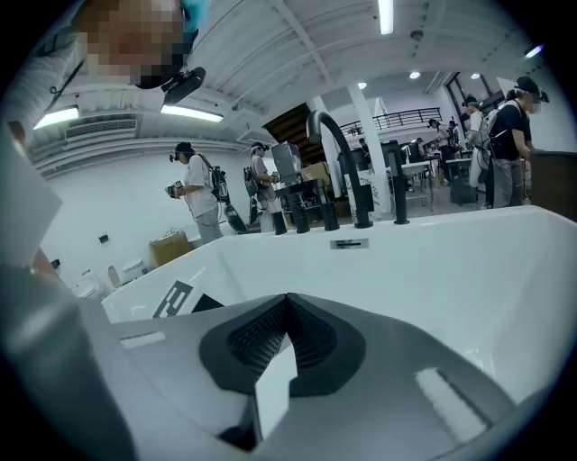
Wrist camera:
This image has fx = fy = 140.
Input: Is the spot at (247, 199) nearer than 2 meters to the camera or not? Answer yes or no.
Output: no
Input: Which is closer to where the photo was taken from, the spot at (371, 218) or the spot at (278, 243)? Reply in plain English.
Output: That would be the spot at (278, 243).
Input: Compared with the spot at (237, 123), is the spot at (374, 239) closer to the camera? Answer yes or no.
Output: yes
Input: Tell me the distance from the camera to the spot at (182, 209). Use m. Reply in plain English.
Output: That's 2.55 meters.
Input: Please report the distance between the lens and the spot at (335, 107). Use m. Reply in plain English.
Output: Depth: 5.42 meters.
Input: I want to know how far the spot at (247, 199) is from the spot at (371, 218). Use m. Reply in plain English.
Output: Around 3.38 meters.
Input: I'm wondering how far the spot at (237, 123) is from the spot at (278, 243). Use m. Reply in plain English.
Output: Looks like 3.72 meters.
